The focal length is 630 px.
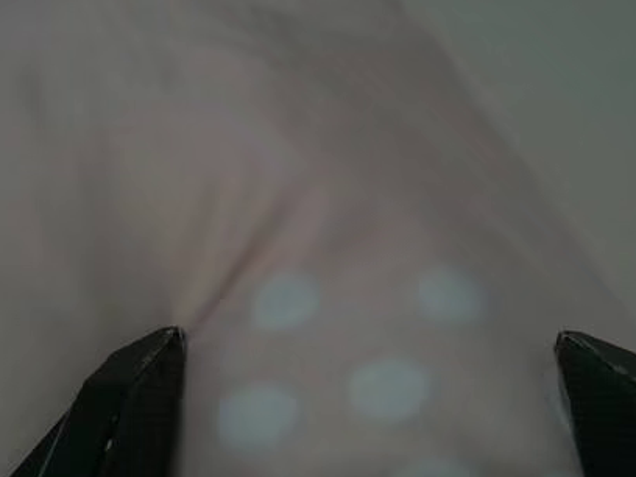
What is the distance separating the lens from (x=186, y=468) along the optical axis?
9.3 centimetres

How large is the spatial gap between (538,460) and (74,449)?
0.211 feet

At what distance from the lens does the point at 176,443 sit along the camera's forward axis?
9.4 centimetres

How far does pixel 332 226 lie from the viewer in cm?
11.5

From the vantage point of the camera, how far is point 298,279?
116 millimetres

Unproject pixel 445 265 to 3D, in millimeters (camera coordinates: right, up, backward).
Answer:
(23, -5, -117)

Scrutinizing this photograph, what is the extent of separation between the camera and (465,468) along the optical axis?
0.091 meters

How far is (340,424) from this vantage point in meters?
0.103

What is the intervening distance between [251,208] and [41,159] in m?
0.041

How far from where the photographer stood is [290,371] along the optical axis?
104 millimetres

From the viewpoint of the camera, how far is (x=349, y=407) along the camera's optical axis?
105mm

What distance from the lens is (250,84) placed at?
0.457ft

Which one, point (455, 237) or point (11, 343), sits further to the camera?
point (455, 237)

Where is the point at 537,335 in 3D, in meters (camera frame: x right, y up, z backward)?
(0.038, -0.017, -0.111)

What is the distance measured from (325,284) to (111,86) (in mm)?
64

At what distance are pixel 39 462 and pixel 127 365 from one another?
1.8 centimetres

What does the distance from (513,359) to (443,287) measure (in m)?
0.018

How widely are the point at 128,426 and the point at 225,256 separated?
5.0cm

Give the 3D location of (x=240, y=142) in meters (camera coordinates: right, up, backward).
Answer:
(-0.014, 0.018, -0.120)

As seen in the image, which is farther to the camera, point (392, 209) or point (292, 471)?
point (392, 209)
